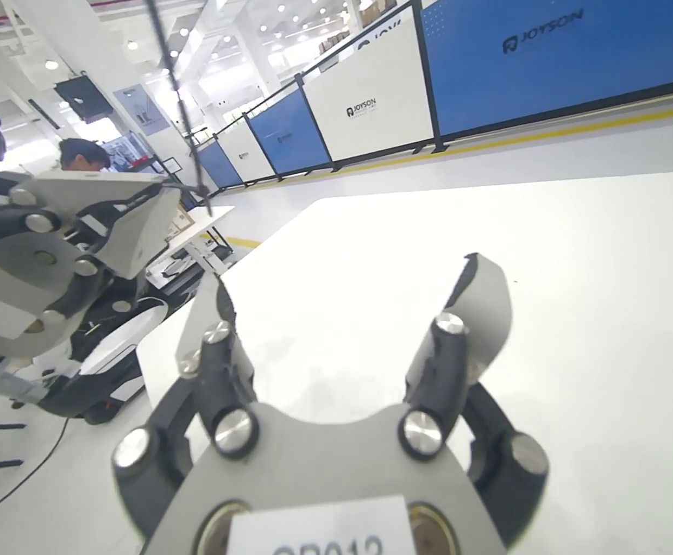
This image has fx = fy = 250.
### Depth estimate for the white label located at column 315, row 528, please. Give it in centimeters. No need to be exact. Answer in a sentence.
The depth of the white label located at column 315, row 528 is 5 cm.

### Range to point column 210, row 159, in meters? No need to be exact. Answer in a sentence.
The camera is separated from point column 210, row 159 by 4.14 m.

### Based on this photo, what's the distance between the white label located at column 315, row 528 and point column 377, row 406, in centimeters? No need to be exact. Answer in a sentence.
The real-world distance between the white label located at column 315, row 528 and point column 377, row 406 is approximately 21 cm.

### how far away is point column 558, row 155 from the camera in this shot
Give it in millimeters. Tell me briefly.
Point column 558, row 155 sits 1344 mm from the camera.

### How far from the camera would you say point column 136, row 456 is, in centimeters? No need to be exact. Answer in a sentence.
The z-distance from the camera to point column 136, row 456 is 7 cm.

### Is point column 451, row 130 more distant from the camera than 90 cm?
Yes.

